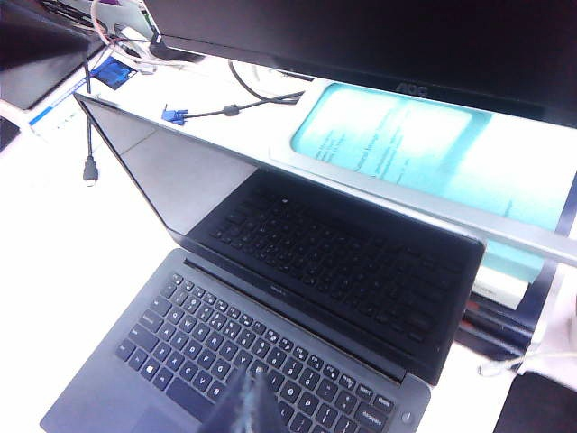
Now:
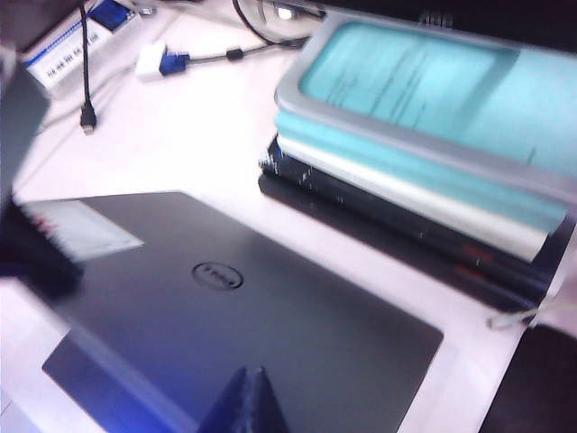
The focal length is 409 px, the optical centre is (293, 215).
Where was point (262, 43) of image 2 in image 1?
[256, 99]
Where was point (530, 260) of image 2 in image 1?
[514, 308]
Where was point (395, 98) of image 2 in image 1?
[380, 155]
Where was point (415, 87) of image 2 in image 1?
[398, 144]
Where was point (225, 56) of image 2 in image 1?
[222, 111]
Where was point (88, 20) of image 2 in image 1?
[91, 78]
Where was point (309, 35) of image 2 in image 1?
[300, 92]
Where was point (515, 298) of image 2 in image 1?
[502, 345]
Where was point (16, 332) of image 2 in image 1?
[14, 385]
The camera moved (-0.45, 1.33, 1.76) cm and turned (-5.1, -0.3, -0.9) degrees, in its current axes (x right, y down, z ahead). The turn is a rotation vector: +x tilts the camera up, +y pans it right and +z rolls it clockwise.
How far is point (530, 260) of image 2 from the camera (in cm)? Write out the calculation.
In image 1: (514, 308)
Lens distortion: small
With the camera's turn undone = (514, 308) rotated by (5.1, 0.3, 0.9) degrees = (512, 274)
Disparity in x = 512 − 530 = -18 px
Pixels from centre = 512 − 293 = 219 px
Depth = (focal length × move right − pixels from centre × move ahead) ÷ disparity = (409 × (-0.45) − 219 × 1.76) ÷ (-18) = (-184.05 − 385.44) ÷ (-18) = -569.49 ÷ (-18) = 31.6 cm
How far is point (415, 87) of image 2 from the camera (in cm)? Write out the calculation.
In image 1: (398, 144)
Lens distortion: small
With the camera's turn undone = (398, 144) rotated by (5.1, 0.3, 0.9) degrees = (404, 107)
Disparity in y = 107 − 87 = 20 px
Pixels from centre = 107 − 215 = -108 px
Depth = (focal length × move down − pixels from centre × move ahead) ÷ disparity = (409 × 1.33 − (-108) × 1.76) ÷ 20 = (543.97 − (-190.08)) ÷ 20 = 734.05 ÷ 20 = 36.7 cm
